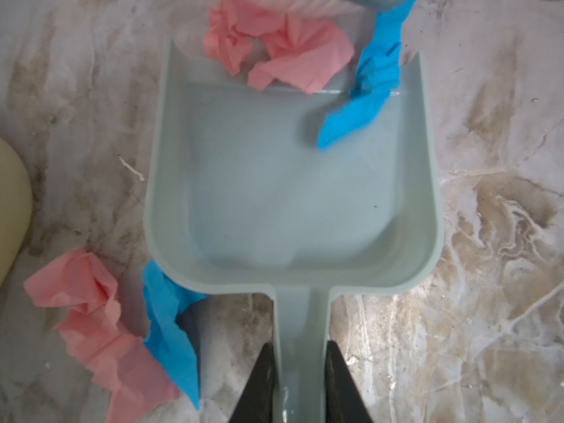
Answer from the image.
- checking depth order, the spot at (556, 90) or the spot at (314, 360) nearer the camera? Answer in a sentence.
- The spot at (314, 360) is nearer the lens.
- The spot at (457, 353) is how far from the spot at (556, 90)? I need it in mm. Tell me briefly.
- Roughly 145 millimeters in a straight line.
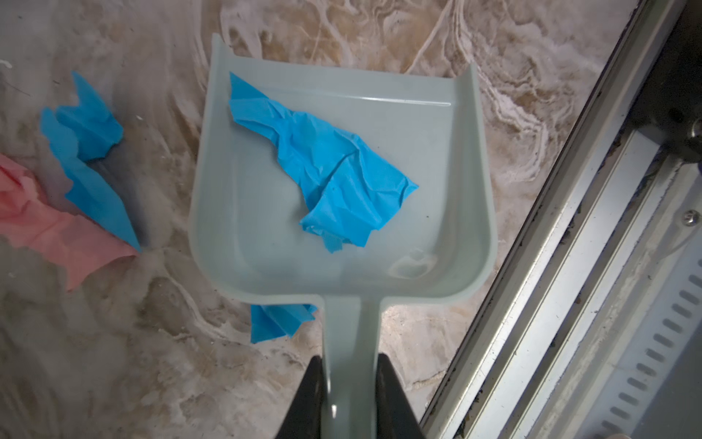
- checking depth order, the spot at (372, 419) or the spot at (543, 394) nearer the camera? Answer in a sentence.
- The spot at (372, 419) is nearer the lens.
- The spot at (372, 419) is how far from the spot at (384, 183)? I need it in mm. Tell me briefly.
- Roughly 86 millimeters in a straight line.
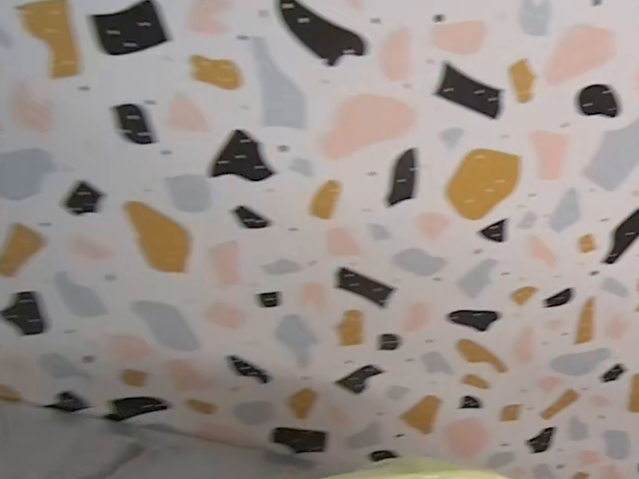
- checking depth order, the spot at (38, 457) or the spot at (59, 111) nearer the camera? Answer in a sentence.
- The spot at (59, 111) is nearer the lens.
- The spot at (38, 457) is how far from the spot at (312, 325)? I need it in mm. Tell me briefly.
- Roughly 237 millimeters in a straight line.
